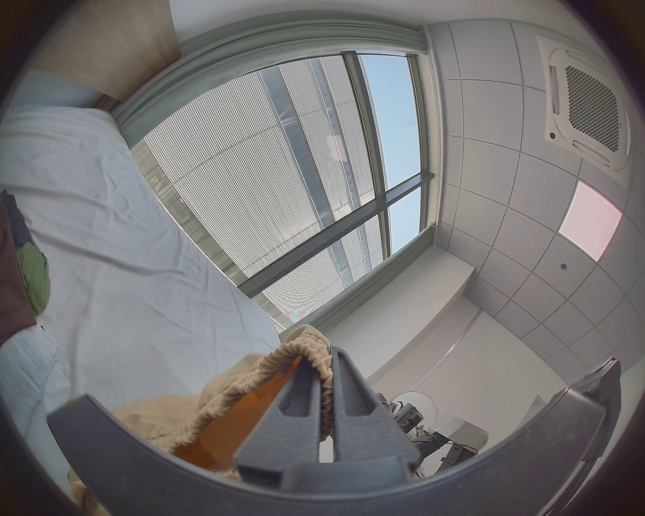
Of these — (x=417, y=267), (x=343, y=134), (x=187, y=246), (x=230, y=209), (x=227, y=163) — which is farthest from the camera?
(x=417, y=267)

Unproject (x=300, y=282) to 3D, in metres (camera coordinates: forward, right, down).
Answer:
(1.717, -0.215, 0.238)

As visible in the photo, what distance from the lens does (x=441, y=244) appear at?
2.51 meters

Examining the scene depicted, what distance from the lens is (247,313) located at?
1.14 metres

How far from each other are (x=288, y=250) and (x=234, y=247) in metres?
0.47

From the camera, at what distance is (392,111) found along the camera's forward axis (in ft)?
4.45

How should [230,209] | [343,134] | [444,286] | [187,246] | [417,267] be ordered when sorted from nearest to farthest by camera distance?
[187,246] < [230,209] < [343,134] < [444,286] < [417,267]

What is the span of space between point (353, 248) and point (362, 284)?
1.537 feet

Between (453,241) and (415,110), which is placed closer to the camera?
(415,110)

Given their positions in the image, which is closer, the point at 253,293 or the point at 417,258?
the point at 253,293

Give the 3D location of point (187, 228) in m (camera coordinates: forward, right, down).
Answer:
(1.001, -0.922, -0.204)

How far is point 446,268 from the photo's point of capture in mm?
2281

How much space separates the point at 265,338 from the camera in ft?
3.81

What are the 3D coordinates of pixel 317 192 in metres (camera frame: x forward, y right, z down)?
(1.431, -0.041, -0.556)

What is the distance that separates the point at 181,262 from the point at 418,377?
3017mm

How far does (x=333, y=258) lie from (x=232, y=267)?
3.203ft

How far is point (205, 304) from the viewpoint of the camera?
712 mm

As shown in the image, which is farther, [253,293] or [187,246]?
[253,293]

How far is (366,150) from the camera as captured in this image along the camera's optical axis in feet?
4.79

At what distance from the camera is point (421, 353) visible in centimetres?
224.9

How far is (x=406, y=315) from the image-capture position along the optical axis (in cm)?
201.8

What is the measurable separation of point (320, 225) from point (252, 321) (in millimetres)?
1011

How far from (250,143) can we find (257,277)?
3.501 feet
